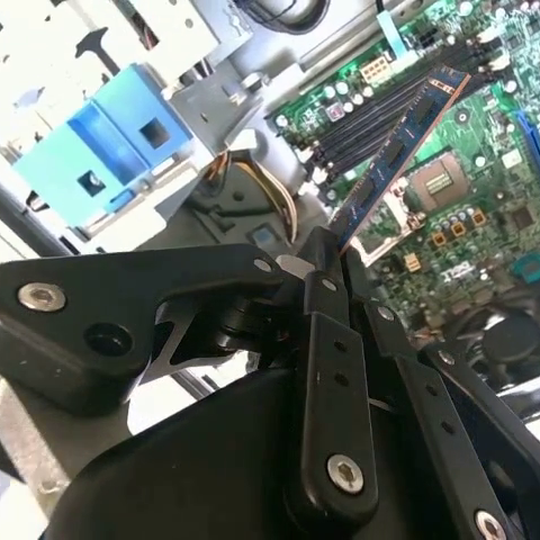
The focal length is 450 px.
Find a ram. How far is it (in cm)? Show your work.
Pixel: (402, 142)
Endpoints: (336, 233), (454, 70)
Span in the image = √((454 - 336)² + (233 - 70)²) = 201 px
Actual span ≈ 6.3 cm
Depth = focal length · actual span / span in the image = 450 · 6.3 / 201 = 14.1 cm
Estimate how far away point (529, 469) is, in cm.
8.6
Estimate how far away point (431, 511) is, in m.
0.067
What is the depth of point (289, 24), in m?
0.324
